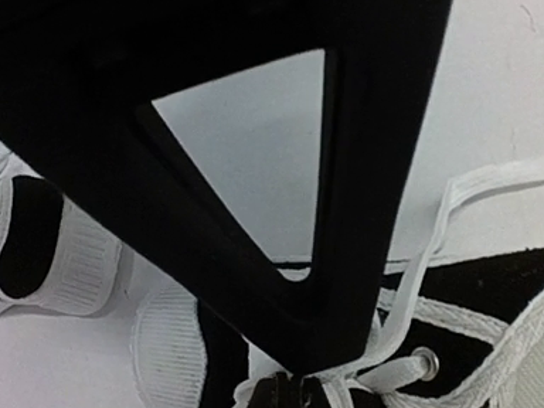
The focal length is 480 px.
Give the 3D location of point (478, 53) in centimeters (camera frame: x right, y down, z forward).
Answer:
(8.9, -6.4, 18.8)

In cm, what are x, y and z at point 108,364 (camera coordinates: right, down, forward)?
(-9.2, 9.2, 25.4)

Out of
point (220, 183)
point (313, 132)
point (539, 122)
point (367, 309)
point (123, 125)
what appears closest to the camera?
point (123, 125)

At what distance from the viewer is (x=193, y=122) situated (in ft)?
0.872

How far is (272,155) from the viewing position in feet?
0.758

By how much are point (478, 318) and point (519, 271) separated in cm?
1.4

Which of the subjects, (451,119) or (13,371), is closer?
(451,119)

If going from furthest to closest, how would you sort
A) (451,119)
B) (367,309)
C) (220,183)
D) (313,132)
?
(220,183)
(313,132)
(451,119)
(367,309)

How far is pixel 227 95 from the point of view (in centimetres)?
25.8

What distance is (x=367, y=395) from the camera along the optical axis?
11.7 cm

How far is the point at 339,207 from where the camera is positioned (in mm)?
74

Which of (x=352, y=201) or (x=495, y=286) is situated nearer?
(x=352, y=201)

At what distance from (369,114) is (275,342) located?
0.152ft

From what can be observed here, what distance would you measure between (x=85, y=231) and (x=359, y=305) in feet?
0.608

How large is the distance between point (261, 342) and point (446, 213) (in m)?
0.118

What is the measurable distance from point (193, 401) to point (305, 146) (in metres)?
0.122

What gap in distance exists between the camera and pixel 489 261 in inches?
4.27

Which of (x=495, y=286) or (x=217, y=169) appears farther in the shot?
(x=217, y=169)

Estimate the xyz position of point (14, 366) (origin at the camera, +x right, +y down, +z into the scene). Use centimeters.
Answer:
(-18.5, 12.1, 30.4)

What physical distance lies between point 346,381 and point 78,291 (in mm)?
167

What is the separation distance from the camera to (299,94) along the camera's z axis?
232mm

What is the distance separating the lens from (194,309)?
0.584 ft

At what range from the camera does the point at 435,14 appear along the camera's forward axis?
5.4cm
